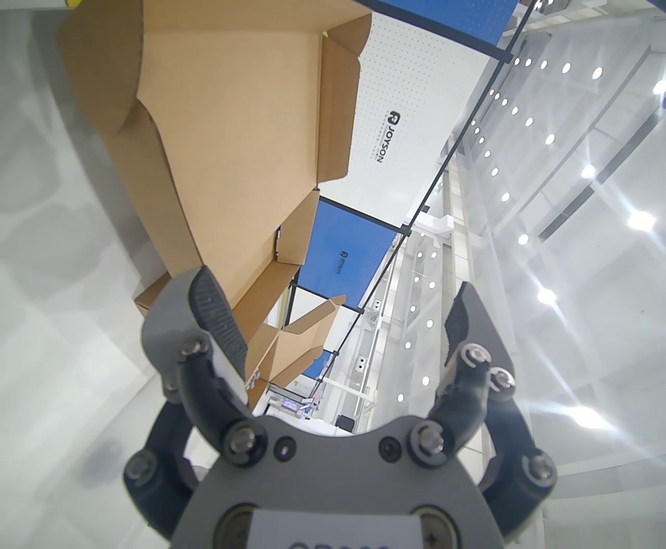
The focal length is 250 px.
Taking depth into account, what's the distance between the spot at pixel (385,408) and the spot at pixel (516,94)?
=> approx 26 feet
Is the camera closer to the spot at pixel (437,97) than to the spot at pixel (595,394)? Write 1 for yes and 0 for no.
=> 1
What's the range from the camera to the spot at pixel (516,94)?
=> 18 feet.
